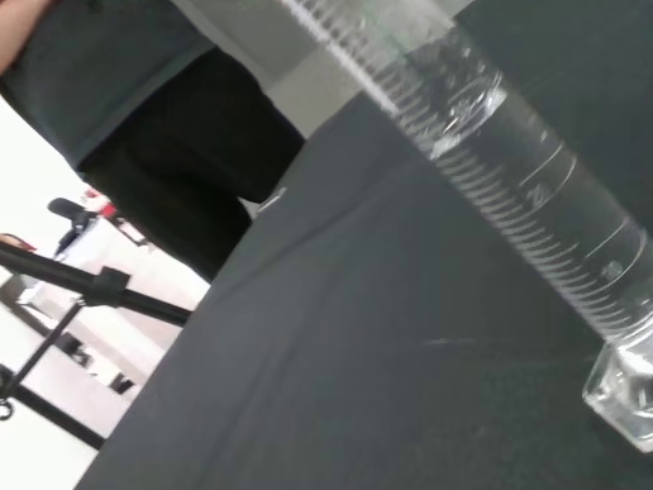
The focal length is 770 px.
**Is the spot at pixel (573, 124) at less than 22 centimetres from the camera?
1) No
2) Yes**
1)

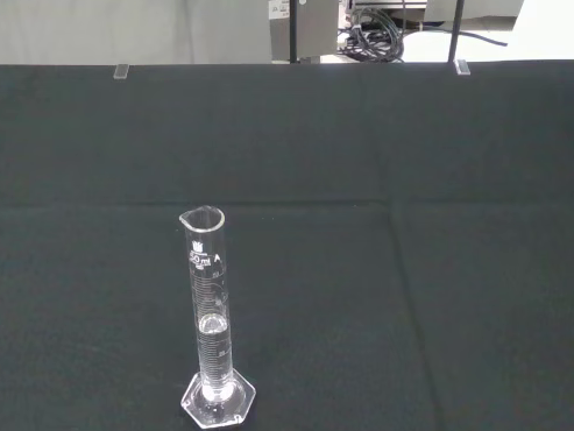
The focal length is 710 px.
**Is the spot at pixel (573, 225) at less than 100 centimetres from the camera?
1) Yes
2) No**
1)

